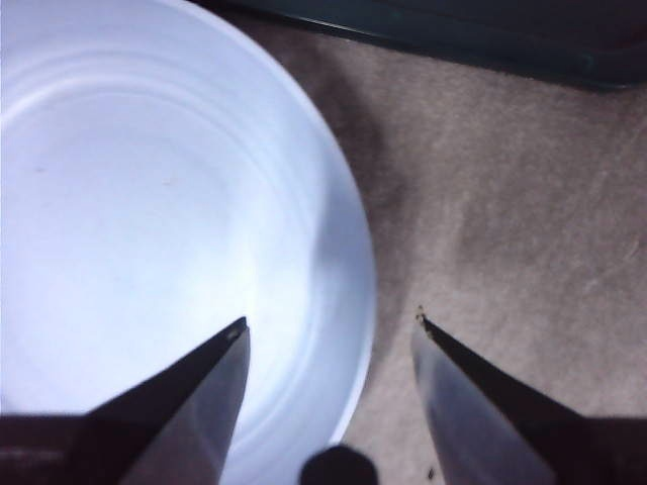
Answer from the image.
Relative to where the jaws point in the wrist view, the plate located at [180, 196] is 2.8 cm up.
The plate located at [180, 196] is at a depth of 16.4 cm.
Lining my fingers up with the plate located at [180, 196] takes a sideways move of 5.4 cm left.
